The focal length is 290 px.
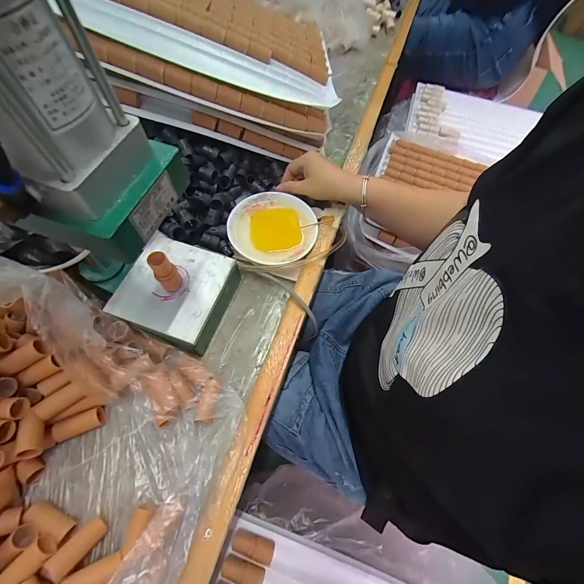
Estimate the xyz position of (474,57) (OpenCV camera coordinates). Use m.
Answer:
(0.581, -0.747, 0.932)

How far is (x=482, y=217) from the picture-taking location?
24.1cm

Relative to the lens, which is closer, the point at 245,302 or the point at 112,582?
the point at 112,582

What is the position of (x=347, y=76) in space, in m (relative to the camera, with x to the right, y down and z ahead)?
(0.132, -0.510, 0.691)

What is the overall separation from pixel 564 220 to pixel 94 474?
468mm

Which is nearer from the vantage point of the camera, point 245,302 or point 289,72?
point 245,302

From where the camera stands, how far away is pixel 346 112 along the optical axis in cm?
62.0

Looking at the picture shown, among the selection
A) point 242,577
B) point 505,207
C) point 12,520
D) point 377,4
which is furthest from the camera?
point 377,4

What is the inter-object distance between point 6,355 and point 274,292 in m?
0.303

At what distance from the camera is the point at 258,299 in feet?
1.365

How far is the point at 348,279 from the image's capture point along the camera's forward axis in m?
0.513

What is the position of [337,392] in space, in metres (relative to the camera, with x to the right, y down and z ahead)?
(0.067, 0.146, 0.426)

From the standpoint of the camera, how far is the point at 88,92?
0.538 feet

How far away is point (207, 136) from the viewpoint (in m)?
0.447

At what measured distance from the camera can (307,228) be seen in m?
0.447

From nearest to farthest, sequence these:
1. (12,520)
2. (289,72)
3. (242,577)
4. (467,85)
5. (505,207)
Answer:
(505,207), (12,520), (242,577), (289,72), (467,85)

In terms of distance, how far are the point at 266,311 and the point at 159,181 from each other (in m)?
0.228

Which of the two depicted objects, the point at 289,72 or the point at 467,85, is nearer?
the point at 289,72

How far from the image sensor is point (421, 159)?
734 mm

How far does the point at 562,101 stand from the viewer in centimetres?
22.1

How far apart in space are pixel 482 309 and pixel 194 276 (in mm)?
310

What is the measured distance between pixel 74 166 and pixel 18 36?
5.9 cm

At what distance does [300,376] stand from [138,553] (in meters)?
0.269
